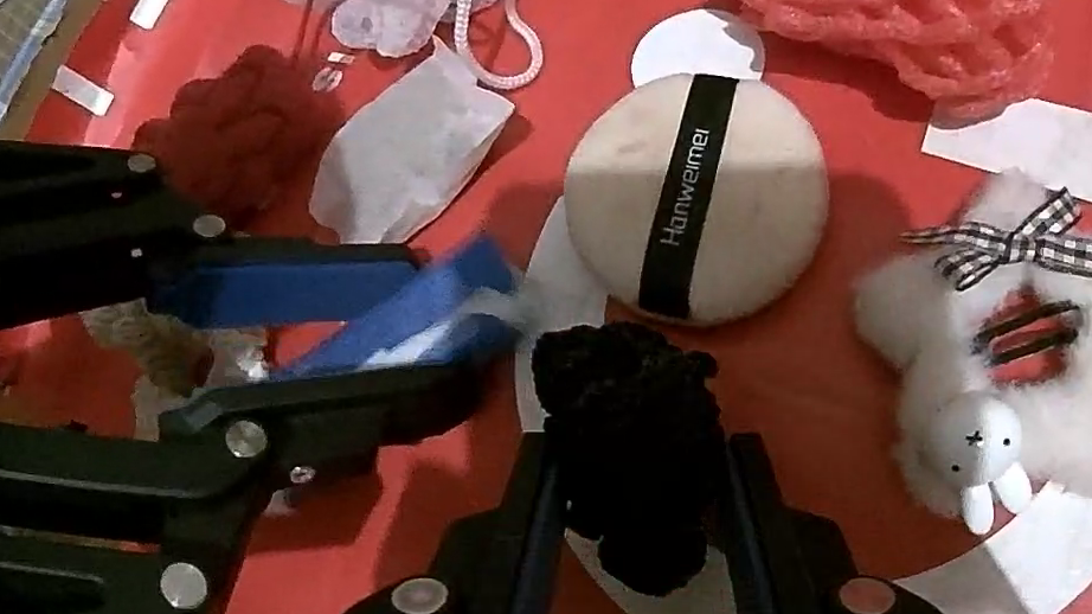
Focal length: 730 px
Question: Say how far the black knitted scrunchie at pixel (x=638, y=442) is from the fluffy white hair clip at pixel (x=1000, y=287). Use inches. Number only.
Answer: 2.7

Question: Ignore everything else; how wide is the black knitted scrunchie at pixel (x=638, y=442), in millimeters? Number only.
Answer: 24

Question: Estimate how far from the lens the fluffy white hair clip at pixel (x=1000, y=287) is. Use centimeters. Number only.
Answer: 11.7

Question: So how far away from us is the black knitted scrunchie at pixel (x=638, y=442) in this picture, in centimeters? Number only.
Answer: 10.3

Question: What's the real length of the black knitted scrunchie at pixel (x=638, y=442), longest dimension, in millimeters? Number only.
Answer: 44

